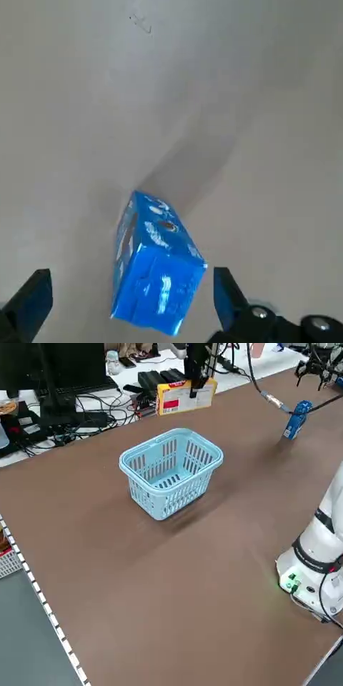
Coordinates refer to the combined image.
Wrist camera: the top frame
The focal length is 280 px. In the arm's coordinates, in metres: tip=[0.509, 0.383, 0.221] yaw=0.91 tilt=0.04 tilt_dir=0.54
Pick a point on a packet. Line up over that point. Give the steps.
Packet: at (154, 275)
Spot straight below the gripper: (136, 234)
Offset right in the image ≈ 0.012 m
Offset up in the image ≈ -0.022 m
Image right, in the arm's axes = (cos(yaw), sin(yaw)) = (cos(0.91), sin(0.91)) = (0.614, 0.790)
Image up, in the arm's axes = (-sin(yaw), cos(yaw)) = (-0.790, 0.614)
Move = offset right × image right + offset up × image up = 0.012 × (0.614, 0.790) + (-0.022) × (-0.790, 0.614) = (0.025, -0.004) m
Goal = tip + move = (0.509, 0.383) + (0.025, -0.004) = (0.534, 0.379) m
Distance to move = √(0.025² + (-0.004)²) = 0.025 m
Already lined up (within 0.02 m)? 0.025 ≥ 0.02, so no
